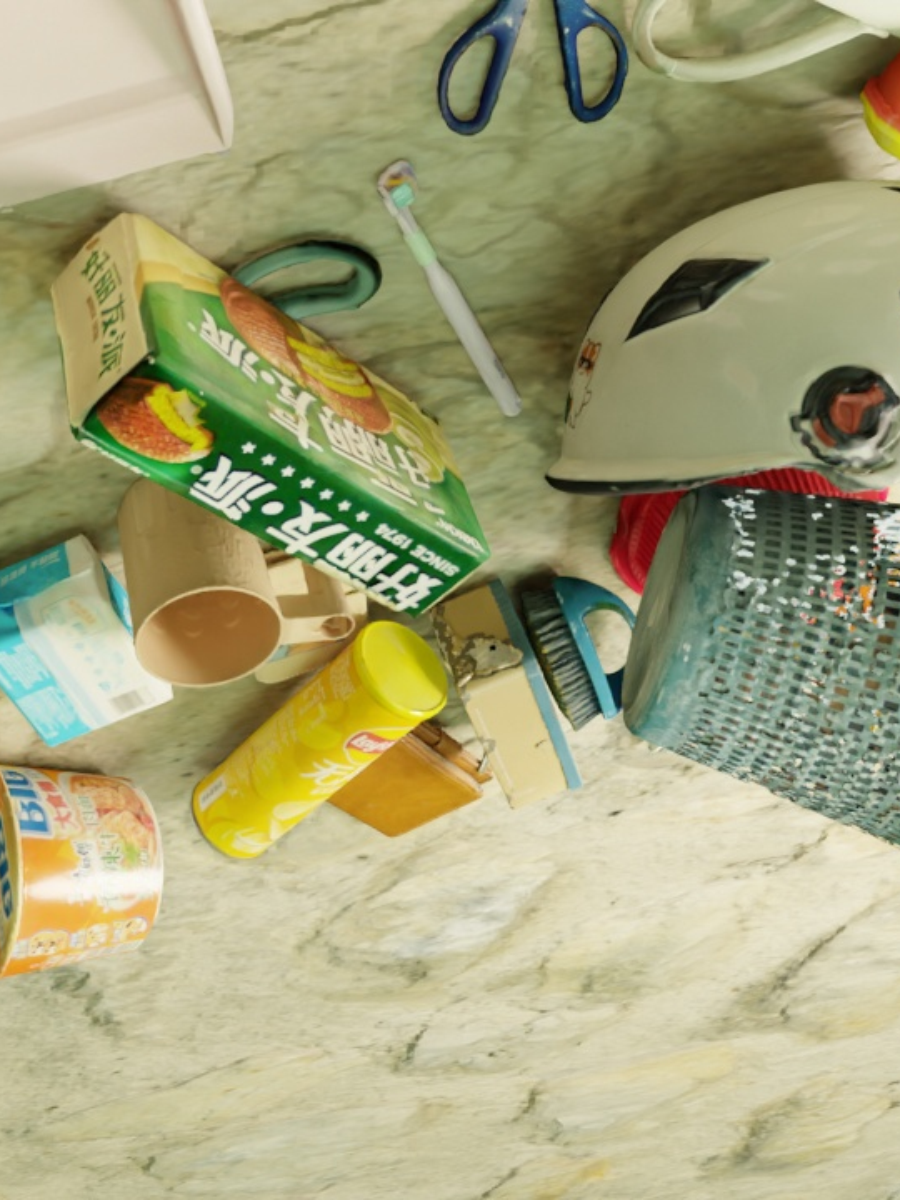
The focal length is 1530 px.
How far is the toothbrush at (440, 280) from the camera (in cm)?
82.3
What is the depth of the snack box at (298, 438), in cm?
77.4
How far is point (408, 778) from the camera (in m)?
1.111
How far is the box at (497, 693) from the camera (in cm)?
104.9
